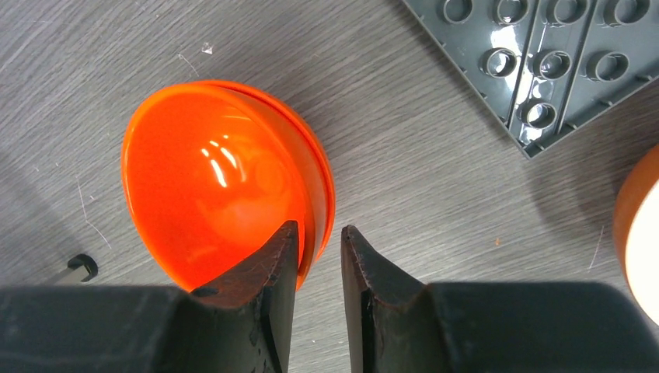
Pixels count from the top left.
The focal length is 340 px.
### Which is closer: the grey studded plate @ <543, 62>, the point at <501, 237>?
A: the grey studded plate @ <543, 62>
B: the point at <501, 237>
A: the grey studded plate @ <543, 62>

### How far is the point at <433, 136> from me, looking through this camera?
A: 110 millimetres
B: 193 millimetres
B: 193 millimetres

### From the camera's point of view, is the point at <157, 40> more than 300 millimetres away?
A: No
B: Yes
A: No

